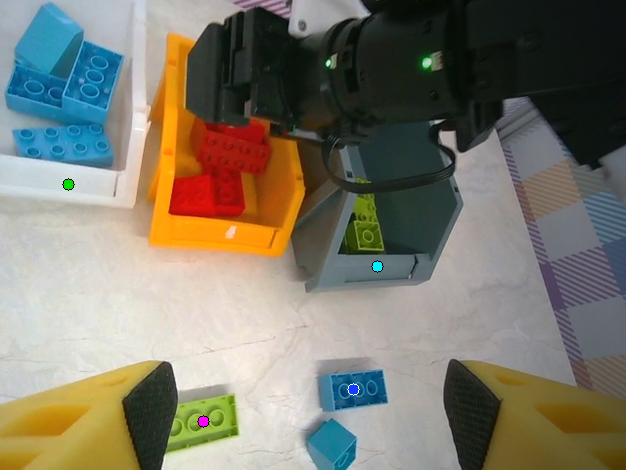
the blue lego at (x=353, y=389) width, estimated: 32 mm
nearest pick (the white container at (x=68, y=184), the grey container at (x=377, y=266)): the white container
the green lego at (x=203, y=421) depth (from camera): 289 mm
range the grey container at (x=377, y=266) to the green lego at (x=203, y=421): 205 mm
